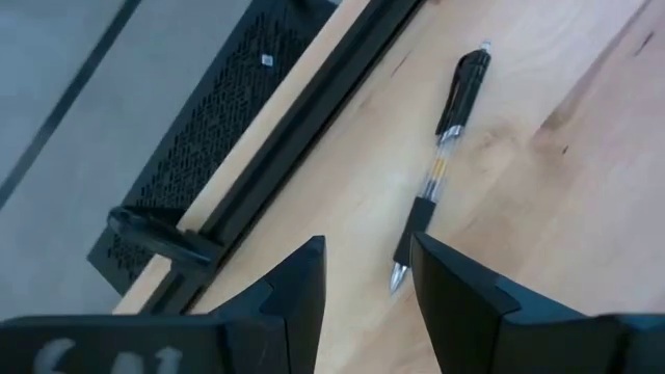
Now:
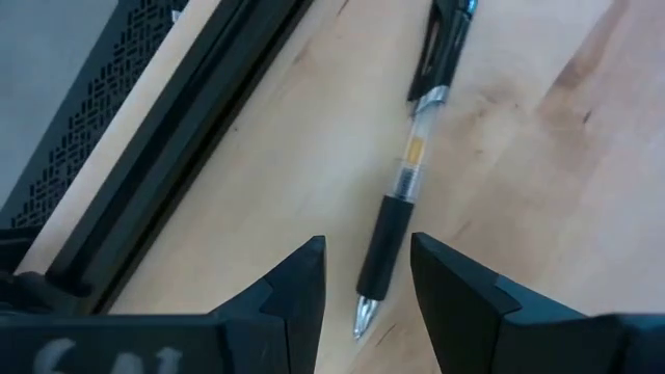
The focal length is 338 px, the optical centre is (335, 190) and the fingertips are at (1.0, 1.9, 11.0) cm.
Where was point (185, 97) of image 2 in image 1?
[290, 130]
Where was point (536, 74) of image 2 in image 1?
[528, 119]
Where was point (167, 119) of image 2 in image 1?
[277, 144]
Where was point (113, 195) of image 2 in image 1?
[238, 192]
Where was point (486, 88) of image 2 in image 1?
[491, 128]
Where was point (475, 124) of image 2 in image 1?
[482, 151]
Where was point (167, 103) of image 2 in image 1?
[277, 135]
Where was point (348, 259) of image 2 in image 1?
[389, 238]
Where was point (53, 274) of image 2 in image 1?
[203, 232]
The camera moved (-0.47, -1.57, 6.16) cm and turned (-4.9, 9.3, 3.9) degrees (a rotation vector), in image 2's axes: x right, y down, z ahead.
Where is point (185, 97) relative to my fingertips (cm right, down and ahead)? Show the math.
Match in image 1: (290, 130)
Lens distortion: small
Without the rotation = (290, 130) rotated by (4.9, -9.3, -3.9) degrees = (226, 102)
Shift in x = 226 − 185 = 41 px
Pixels from centre = 226 − 335 = -109 px
Depth = (focal length × move right − pixels from centre × move ahead) / shift = (338 × (-0.47) − (-109) × 6.16) / 41 = (-158.86 − (-671.44)) / 41 = 512.58 / 41 = 12.5 cm
Right of the camera = (x − centre x) × depth / focal length = (185 − 335) × 12.5 / 338 = -5.5 cm
Down from the camera = (y − centre y) × depth / focal length = (97 − 190) × 12.5 / 338 = -3.4 cm
Offset = (right, down, depth) − fingertips = (-5.5, -3.4, 12.5) − (1.0, 1.9, 11.0) = (-6.5, -5.3, 1.5) cm
If I closed now, would that point be between the fingertips? no
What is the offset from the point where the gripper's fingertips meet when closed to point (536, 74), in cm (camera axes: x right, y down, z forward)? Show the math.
Match in image 1: (528, 119)
Lens distortion: small
Without the rotation = (528, 119) rotated by (4.9, -9.3, -3.9) degrees = (458, 84)
Shift in x = 458 − 536 = -78 px
Pixels from centre = 458 − 335 = 123 px
Depth = (focal length × move right − pixels from centre × move ahead) / shift = (338 × (-0.47) − 123 × 6.16) / (-78) = (-158.86 − 757.68) / (-78) = -916.54 / (-78) = 11.8 cm
Right of the camera = (x − centre x) × depth / focal length = (536 − 335) × 11.8 / 338 = 7.0 cm
Down from the camera = (y − centre y) × depth / focal length = (74 − 190) × 11.8 / 338 = -4.0 cm
Offset = (right, down, depth) − fingertips = (7.0, -4.0, 11.8) − (1.0, 1.9, 11.0) = (6.0, -5.9, 0.8) cm
If I closed now, would that point be between the fingertips? no
